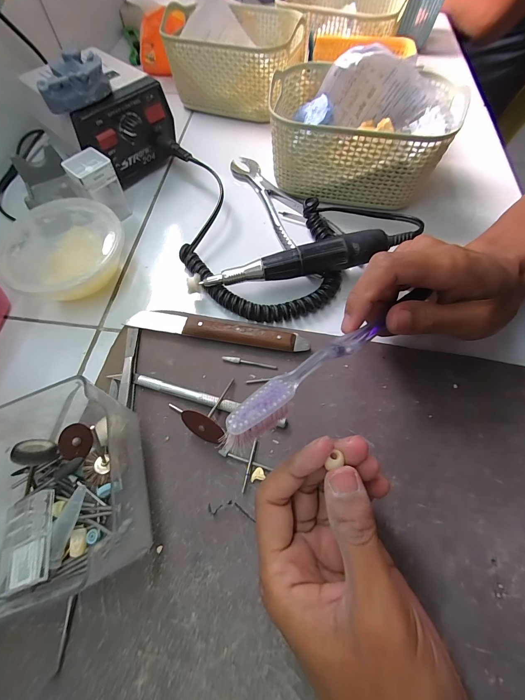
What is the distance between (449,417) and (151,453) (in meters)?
0.21

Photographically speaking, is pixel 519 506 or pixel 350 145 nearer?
pixel 519 506

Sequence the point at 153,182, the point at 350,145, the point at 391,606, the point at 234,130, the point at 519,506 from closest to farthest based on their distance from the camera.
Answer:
the point at 391,606, the point at 519,506, the point at 350,145, the point at 153,182, the point at 234,130

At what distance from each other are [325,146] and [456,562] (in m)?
0.32

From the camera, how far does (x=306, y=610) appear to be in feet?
0.49

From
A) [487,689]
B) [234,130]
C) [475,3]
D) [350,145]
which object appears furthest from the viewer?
[475,3]

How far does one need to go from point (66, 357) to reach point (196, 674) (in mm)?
224

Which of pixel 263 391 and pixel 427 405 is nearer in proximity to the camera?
pixel 263 391

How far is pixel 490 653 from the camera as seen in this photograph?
183 millimetres

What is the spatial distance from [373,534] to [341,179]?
0.29 m

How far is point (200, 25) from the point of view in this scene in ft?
1.15

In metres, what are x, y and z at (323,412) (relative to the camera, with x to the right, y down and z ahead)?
(0.044, 0.044, 0.235)

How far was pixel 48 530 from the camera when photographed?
181 millimetres

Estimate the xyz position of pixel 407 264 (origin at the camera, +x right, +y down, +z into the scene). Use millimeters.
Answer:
(79, -48, 172)

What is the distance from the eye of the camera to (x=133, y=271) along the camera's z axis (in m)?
0.29

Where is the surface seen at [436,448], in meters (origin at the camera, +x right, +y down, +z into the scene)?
(0.119, 0.066, 0.225)

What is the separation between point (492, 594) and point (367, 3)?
671 mm

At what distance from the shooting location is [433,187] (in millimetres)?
325

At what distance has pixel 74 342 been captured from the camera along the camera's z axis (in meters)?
0.26

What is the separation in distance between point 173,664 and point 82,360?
20.4 cm

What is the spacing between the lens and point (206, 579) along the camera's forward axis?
0.19m

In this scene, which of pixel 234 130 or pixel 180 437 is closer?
pixel 180 437

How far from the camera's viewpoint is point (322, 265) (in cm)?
26.0
